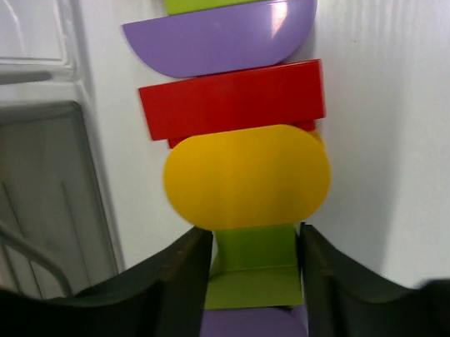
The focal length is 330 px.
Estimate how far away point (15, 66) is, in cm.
14.3
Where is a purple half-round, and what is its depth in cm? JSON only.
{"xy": [221, 42], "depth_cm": 10.2}
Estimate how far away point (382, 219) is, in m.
0.152
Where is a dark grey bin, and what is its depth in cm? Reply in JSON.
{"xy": [42, 200], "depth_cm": 16.7}
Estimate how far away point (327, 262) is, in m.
0.097
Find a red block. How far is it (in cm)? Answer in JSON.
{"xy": [234, 101], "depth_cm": 11.1}
